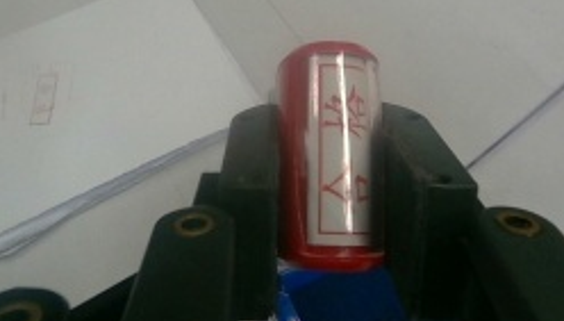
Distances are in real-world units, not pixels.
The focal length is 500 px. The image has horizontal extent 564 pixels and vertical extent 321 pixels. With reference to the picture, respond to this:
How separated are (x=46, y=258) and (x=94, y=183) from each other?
0.035m

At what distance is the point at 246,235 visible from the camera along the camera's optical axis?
0.256 feet

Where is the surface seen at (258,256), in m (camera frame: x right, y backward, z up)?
(-0.004, -0.079, -0.015)

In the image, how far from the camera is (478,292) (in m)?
0.074

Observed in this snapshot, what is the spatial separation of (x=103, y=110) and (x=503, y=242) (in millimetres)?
200

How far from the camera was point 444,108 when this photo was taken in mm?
240

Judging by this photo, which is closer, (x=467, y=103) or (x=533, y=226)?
(x=533, y=226)

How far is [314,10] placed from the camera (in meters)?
0.266

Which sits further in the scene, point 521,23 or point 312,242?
point 521,23

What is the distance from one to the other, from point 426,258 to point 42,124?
0.661ft

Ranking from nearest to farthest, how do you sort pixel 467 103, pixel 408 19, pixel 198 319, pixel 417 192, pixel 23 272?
pixel 198 319, pixel 417 192, pixel 23 272, pixel 467 103, pixel 408 19

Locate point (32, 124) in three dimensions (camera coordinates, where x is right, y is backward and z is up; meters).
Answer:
(-0.114, -0.226, 0.017)

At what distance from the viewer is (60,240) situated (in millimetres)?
209

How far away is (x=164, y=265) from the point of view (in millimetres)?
64

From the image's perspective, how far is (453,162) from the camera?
8.1cm

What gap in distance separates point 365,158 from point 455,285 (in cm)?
2.7

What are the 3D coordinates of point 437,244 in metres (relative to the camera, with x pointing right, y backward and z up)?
(0.024, -0.077, -0.013)

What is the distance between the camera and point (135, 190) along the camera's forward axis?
8.61 inches

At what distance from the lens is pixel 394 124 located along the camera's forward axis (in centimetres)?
9.5

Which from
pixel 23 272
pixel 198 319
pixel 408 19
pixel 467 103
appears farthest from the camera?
pixel 408 19

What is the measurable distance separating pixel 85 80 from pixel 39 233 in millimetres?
75

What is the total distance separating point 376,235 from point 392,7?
0.677ft

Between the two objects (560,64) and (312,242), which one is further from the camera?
(560,64)
